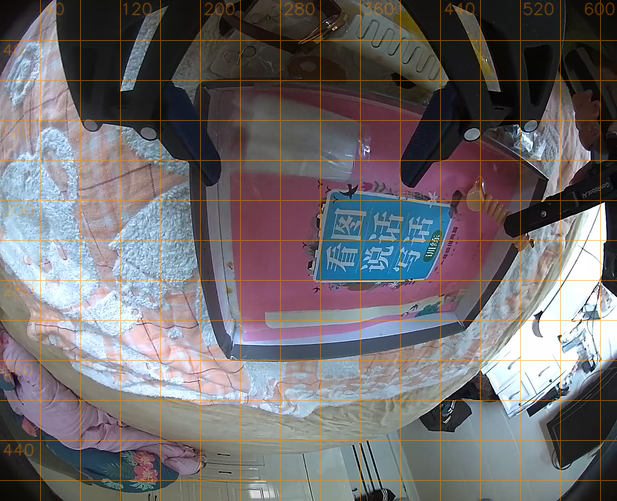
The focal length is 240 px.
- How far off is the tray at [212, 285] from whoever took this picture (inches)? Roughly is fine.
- ~6 inches.
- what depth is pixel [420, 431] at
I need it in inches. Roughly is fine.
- ~77 inches.
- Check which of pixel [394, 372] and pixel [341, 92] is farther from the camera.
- Pixel [394, 372].
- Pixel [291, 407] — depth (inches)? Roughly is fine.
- ~13 inches.
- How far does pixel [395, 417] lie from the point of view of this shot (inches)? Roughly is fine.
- ~29 inches.
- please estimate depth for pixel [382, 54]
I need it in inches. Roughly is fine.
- ~3 inches.
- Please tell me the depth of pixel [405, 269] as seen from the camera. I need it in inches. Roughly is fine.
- ~8 inches.
